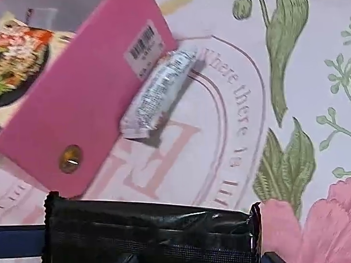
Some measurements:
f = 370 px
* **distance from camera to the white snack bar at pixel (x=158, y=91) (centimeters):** 31.8
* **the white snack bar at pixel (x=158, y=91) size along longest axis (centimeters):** 10.5
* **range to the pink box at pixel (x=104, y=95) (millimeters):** 305
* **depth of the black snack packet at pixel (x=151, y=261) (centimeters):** 15.8
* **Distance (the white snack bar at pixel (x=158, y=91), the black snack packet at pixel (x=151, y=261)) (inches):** 7.8
